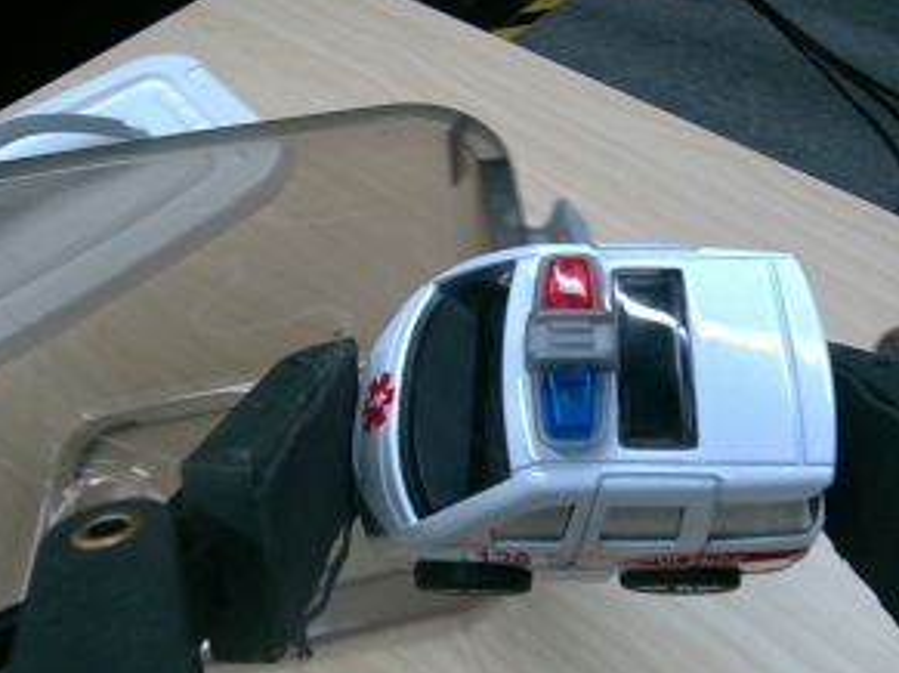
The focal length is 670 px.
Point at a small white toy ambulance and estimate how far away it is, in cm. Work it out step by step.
Pixel: (597, 439)
Endpoints: (356, 418), (832, 418)
Size in pixels = 832 − 356 = 476 px
Physical size ≈ 5.9 cm
Depth = focal length × physical size ÷ size in pixels = 670 × 5.9 ÷ 476 = 8.3 cm
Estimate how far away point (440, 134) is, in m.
0.224
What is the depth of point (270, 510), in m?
0.067
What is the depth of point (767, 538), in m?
0.081
